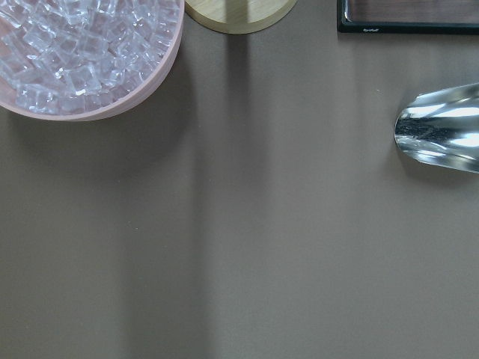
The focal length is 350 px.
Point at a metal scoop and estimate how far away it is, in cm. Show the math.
Pixel: (441, 134)
Edges: (436, 91), (436, 165)
Apparent span = 165 - 91 = 74 px
Real span ≈ 7.6 cm
Depth = focal length × real span / apparent span = 350 × 7.6 / 74 = 35.9 cm
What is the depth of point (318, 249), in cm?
36.6
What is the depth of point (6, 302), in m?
0.363
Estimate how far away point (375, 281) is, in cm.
36.4
